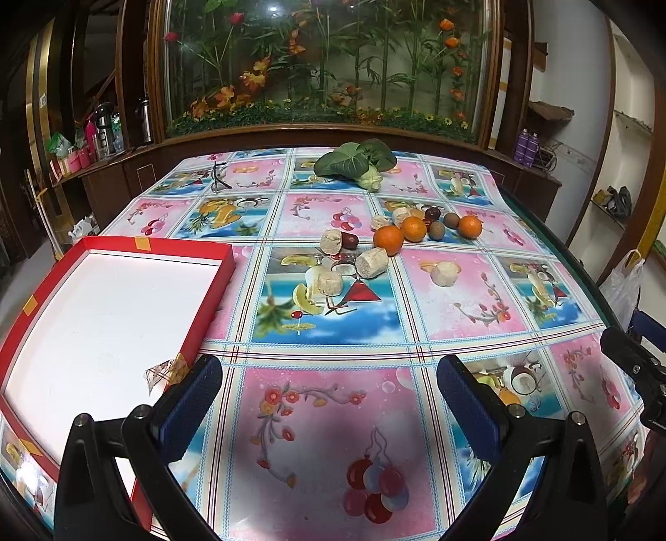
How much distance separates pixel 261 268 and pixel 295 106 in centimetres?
112.9

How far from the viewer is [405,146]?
3.464 ft

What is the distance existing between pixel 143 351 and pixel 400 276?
238mm

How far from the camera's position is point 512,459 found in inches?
1.66

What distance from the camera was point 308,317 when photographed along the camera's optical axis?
7.96 inches

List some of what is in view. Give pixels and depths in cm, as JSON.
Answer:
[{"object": "printed tablecloth", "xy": [316, 425], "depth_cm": 13.9}, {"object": "red box", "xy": [217, 287], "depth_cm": 19.8}, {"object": "leafy green vegetable", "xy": [358, 165], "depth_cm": 37.4}]

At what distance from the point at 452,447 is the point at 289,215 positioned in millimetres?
305

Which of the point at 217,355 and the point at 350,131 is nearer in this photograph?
the point at 217,355

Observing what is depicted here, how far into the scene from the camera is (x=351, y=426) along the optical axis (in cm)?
13.9

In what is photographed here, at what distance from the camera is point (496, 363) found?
6.72 inches

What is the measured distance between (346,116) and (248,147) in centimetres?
47.8

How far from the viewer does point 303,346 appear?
0.182m

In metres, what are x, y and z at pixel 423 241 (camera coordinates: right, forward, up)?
(0.112, 0.291, 0.048)

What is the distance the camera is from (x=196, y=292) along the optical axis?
20.7 centimetres

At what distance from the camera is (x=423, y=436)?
0.435 ft

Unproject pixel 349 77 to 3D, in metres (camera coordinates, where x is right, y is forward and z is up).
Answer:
(0.090, 0.923, 0.959)

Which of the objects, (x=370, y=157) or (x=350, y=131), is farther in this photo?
(x=350, y=131)

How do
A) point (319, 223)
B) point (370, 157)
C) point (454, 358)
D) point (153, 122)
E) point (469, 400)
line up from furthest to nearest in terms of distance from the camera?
point (153, 122) → point (370, 157) → point (319, 223) → point (454, 358) → point (469, 400)
